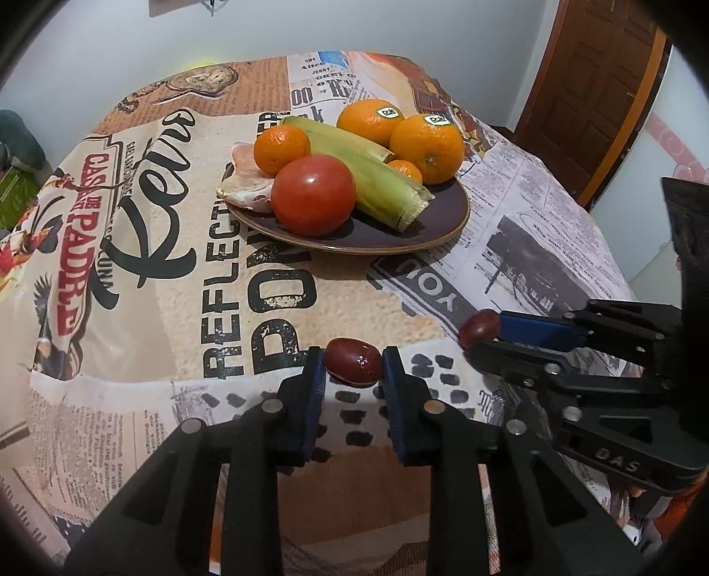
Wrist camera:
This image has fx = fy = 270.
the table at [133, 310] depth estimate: 12.8 centimetres
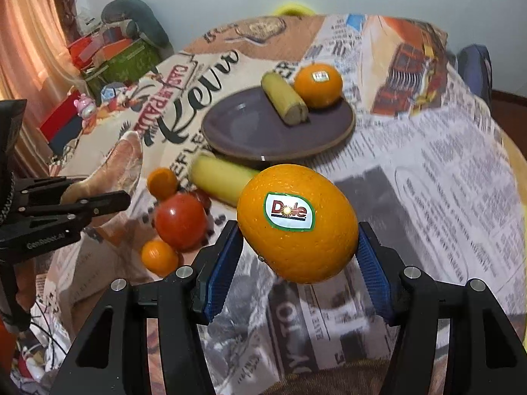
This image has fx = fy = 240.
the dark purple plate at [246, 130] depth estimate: 29.0 centimetres
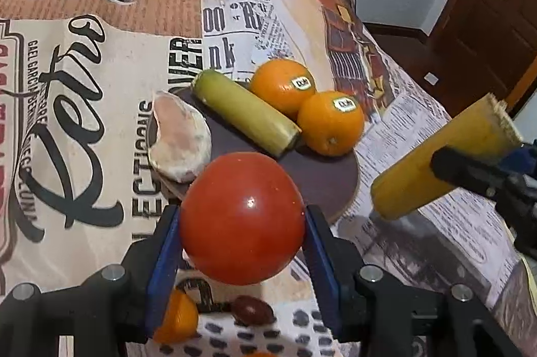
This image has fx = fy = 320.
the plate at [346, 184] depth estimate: 26.5 centimetres
